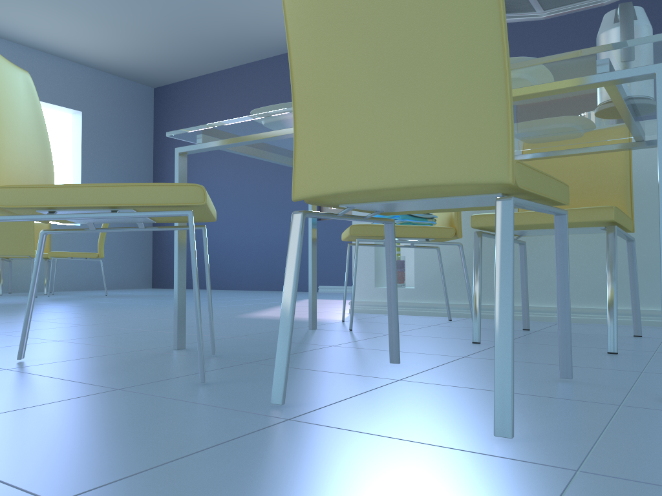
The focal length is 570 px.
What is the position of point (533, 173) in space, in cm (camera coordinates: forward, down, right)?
(87, -11, 31)

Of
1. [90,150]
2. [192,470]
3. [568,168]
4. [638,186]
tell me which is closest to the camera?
[192,470]

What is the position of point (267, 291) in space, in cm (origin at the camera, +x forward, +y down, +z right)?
(590, 45, -65)

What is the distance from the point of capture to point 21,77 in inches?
52.0

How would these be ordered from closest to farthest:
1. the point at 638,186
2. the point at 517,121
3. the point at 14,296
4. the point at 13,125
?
the point at 13,125 → the point at 517,121 → the point at 638,186 → the point at 14,296

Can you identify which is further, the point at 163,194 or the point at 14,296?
the point at 14,296

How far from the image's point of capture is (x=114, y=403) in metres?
0.92

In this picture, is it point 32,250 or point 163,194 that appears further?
point 32,250

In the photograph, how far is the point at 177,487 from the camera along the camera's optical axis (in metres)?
0.57

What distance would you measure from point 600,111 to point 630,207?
0.59 m

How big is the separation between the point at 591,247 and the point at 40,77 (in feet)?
18.8

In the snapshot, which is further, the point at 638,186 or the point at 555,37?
the point at 555,37

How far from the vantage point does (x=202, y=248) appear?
6.61 m

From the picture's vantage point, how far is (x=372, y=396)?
97cm

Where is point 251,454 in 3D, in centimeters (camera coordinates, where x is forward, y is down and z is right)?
(67, 24, -9)

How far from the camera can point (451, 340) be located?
1746mm

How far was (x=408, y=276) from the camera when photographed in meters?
3.13

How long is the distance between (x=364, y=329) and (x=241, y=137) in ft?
3.02

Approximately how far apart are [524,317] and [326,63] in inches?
56.0

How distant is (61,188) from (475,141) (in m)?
0.74

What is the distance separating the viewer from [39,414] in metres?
0.86

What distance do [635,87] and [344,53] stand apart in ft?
2.13

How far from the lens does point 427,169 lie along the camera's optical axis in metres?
0.81
